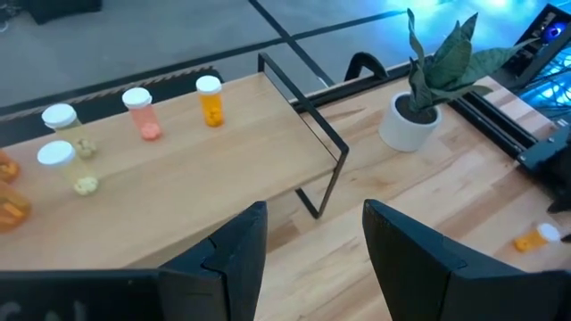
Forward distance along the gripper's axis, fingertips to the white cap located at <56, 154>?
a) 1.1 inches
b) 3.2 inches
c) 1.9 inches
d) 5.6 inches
d)
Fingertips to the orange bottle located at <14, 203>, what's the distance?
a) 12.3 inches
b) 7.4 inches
a)
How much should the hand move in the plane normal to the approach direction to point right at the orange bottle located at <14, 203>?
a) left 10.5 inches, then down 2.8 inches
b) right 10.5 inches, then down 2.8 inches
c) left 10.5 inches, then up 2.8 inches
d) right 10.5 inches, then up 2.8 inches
a)
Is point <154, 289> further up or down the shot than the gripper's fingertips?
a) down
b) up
a)
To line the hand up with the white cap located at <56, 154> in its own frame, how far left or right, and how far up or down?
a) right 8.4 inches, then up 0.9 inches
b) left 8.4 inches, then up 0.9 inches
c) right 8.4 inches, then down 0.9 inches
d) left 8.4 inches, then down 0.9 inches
d)
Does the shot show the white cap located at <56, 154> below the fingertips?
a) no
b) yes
a)
